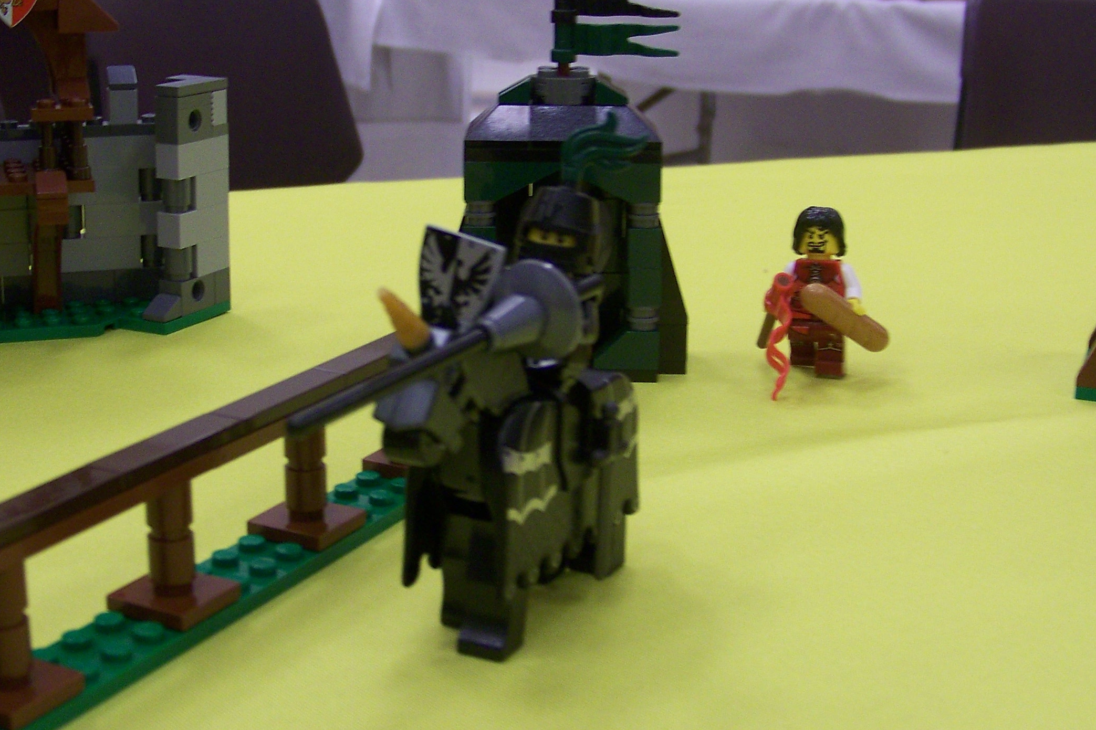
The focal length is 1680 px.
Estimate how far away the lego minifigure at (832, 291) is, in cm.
42.8
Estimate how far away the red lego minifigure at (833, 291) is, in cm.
42.8
